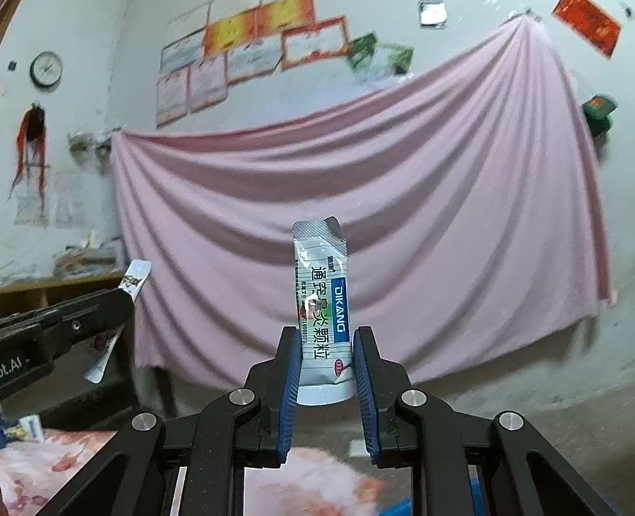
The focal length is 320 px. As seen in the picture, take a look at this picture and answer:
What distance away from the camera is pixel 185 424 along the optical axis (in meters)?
0.07

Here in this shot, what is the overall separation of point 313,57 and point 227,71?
1.221ft

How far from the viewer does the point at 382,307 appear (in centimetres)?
97.1

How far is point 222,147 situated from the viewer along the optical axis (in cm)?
109.2

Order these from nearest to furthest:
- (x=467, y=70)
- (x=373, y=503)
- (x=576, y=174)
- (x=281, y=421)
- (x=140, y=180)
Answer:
(x=281, y=421)
(x=373, y=503)
(x=576, y=174)
(x=467, y=70)
(x=140, y=180)

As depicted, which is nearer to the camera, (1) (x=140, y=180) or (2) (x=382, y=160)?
(2) (x=382, y=160)

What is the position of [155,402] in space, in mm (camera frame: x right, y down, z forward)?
(-803, 716, 1332)

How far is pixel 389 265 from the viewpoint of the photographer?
0.97 m

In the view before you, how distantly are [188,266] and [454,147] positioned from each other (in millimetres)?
987

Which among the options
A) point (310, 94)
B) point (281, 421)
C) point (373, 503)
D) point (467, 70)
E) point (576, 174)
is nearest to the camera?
point (281, 421)

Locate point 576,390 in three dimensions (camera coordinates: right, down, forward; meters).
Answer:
(0.965, 0.503, 0.838)

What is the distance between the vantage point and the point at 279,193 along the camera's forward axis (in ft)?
3.47

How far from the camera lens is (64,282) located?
0.83m

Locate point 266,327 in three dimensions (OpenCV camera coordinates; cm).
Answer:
(-17.0, 23.0, 104.2)

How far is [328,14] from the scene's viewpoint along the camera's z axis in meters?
1.02

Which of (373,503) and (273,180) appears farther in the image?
(273,180)

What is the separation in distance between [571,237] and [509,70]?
1.947ft

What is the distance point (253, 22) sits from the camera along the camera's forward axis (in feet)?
3.63

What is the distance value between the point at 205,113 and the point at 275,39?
0.42 metres

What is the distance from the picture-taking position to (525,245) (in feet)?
2.71

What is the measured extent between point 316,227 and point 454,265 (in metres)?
0.88

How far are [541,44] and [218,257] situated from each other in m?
1.43

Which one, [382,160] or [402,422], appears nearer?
[402,422]
